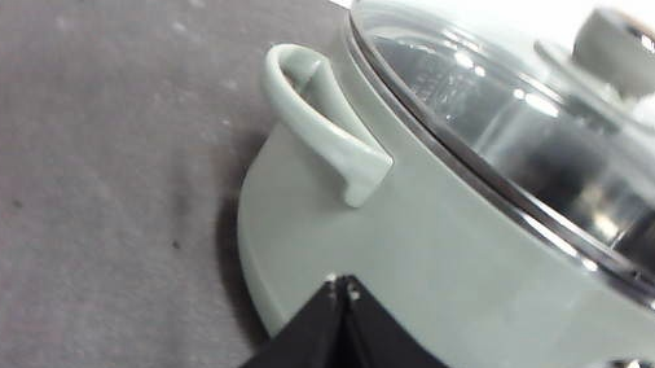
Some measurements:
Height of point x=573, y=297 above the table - 12 centimetres
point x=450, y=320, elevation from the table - 9 centimetres
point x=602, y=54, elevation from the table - 18 centimetres
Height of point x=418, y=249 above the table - 10 centimetres
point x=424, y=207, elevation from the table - 11 centimetres
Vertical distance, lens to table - 20 centimetres
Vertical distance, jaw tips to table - 12 centimetres
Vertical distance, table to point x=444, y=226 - 11 centimetres
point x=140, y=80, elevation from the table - 0 centimetres
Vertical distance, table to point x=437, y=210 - 12 centimetres
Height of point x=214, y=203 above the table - 0 centimetres
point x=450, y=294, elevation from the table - 10 centimetres
